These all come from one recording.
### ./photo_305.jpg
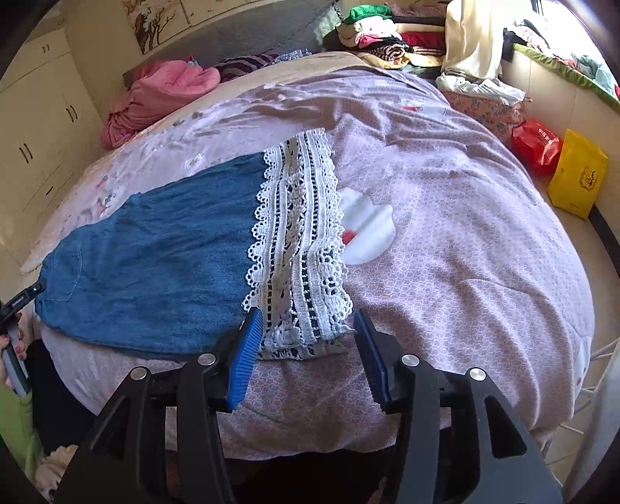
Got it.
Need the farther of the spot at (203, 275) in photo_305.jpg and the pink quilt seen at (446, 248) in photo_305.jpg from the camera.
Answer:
The spot at (203, 275) in photo_305.jpg.
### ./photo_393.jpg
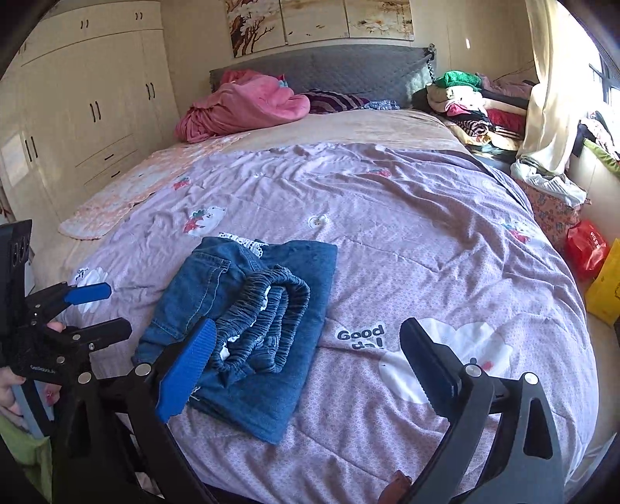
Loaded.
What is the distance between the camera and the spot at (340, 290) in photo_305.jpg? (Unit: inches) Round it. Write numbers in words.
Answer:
Five inches.
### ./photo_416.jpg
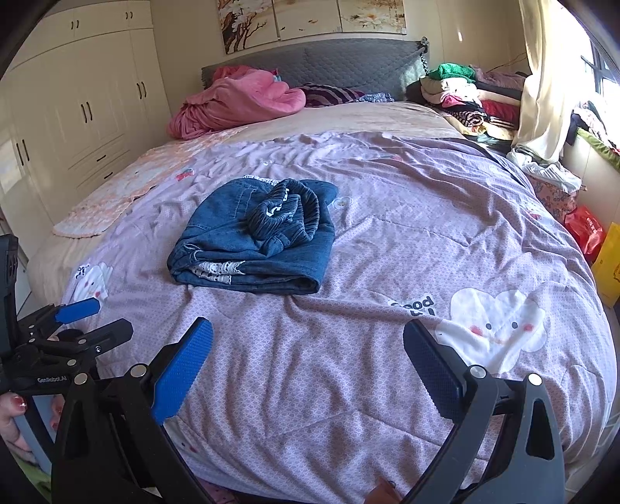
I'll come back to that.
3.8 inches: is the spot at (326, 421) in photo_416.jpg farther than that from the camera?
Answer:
Yes.
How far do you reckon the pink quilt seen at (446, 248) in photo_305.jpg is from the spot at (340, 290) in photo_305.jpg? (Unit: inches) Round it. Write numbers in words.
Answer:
Three inches.
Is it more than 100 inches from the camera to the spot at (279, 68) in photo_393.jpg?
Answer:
No.
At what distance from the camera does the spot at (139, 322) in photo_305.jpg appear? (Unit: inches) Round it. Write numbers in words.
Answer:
Six inches.
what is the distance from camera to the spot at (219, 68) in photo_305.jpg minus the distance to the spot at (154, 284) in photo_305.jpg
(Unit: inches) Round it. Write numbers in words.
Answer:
Forty-three inches.
